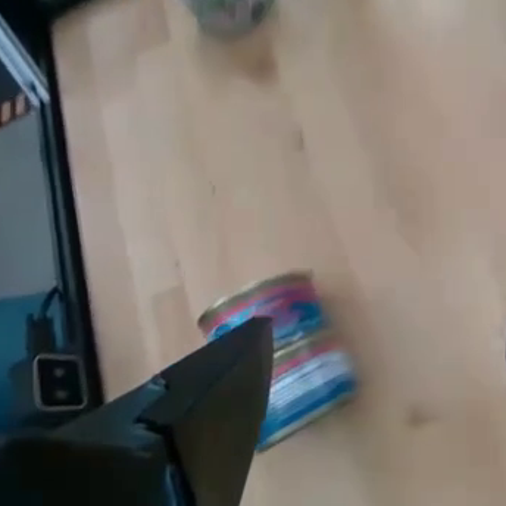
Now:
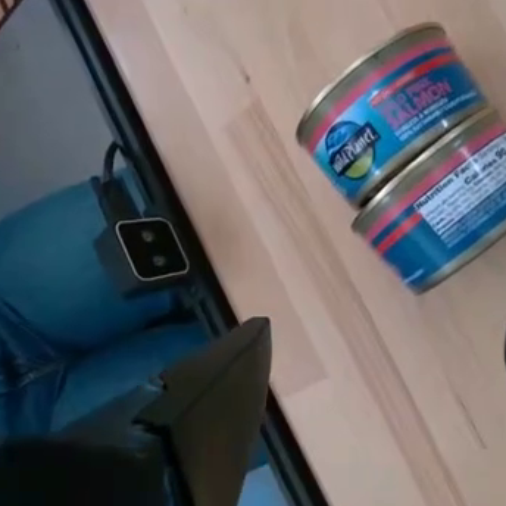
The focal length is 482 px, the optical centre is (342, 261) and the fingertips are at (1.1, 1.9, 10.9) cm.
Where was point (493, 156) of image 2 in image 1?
[320, 364]
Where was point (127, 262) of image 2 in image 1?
[33, 391]
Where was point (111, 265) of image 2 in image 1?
[18, 390]
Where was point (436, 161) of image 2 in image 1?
[283, 359]
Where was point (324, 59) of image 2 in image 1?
[235, 272]
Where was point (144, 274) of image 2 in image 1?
[46, 403]
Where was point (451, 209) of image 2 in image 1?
[287, 393]
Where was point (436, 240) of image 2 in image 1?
[274, 413]
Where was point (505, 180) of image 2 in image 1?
[324, 380]
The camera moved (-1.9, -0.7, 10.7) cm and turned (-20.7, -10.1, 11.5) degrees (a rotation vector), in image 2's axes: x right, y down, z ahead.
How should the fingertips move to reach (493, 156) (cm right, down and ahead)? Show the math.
Match in image 1: (320, 364)
Lens distortion: small
Without the rotation = (320, 364) rotated by (20.7, 10.1, -11.5) degrees = (409, 182)
Disparity in x = 409 − 493 = -84 px
Pixels from centre = 409 − 342 = 67 px
Depth = (focal length × move right − pixels from centre × move ahead) / disparity = (482 × (-1.9) − 67 × 10.7) / (-84) = (-915.8 − 716.9) / (-84) = -1632.7 / (-84) = 19.4 cm
Right of the camera = (x − centre x) × depth / focal length = (493 − 342) × 19.4 / 482 = 6.1 cm
Down from the camera = (y − centre y) × depth / focal length = (156 − 261) × 19.4 / 482 = -4.2 cm
Offset = (right, down, depth) − fingertips = (6.1, -4.2, 19.4) − (1.1, 1.9, 10.9) = (5.0, -6.1, 8.5) cm
If I closed now, would that point be between the fingertips? no
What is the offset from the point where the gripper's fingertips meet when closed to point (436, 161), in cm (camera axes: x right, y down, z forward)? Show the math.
Match in image 1: (283, 359)
Lens distortion: small
Without the rotation = (283, 359) rotated by (20.7, 10.1, -11.5) degrees = (372, 185)
Disparity in x = 372 − 436 = -64 px
Pixels from centre = 372 − 342 = 30 px
Depth = (focal length × move right − pixels from centre × move ahead) / disparity = (482 × (-1.9) − 30 × 10.7) / (-64) = (-915.8 − 321) / (-64) = -1236.8 / (-64) = 19.3 cm
Right of the camera = (x − centre x) × depth / focal length = (436 − 342) × 19.3 / 482 = 3.8 cm
Down from the camera = (y − centre y) × depth / focal length = (161 − 261) × 19.3 / 482 = -4.0 cm
Offset = (right, down, depth) − fingertips = (3.8, -4.0, 19.3) − (1.1, 1.9, 10.9) = (2.7, -5.9, 8.4) cm
If I closed now, would that point be between the fingertips? no
